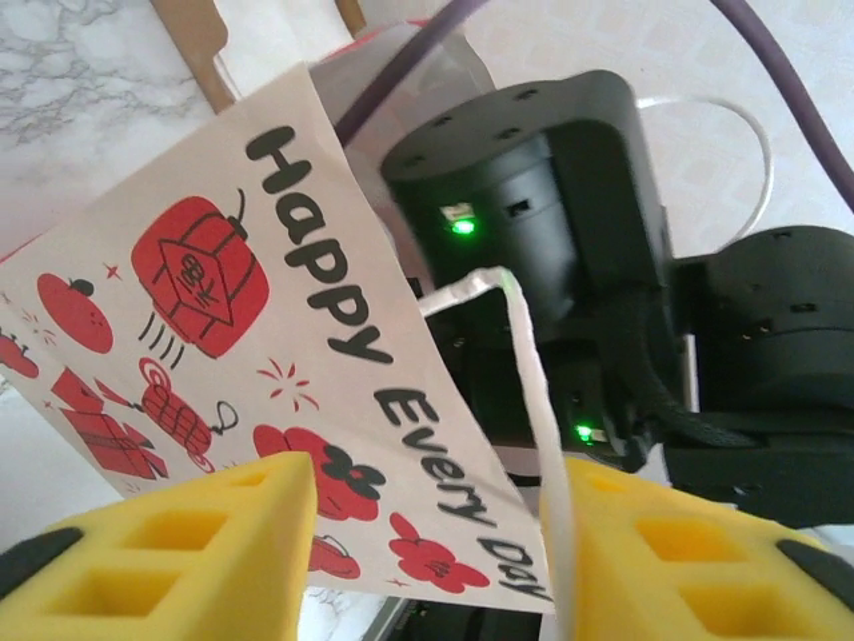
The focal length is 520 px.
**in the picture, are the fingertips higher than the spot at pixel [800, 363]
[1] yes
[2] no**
2

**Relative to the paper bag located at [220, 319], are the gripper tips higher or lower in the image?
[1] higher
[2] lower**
2

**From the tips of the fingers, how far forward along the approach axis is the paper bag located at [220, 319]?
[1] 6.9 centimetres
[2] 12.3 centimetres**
1

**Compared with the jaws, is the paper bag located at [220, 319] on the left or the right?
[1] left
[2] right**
1

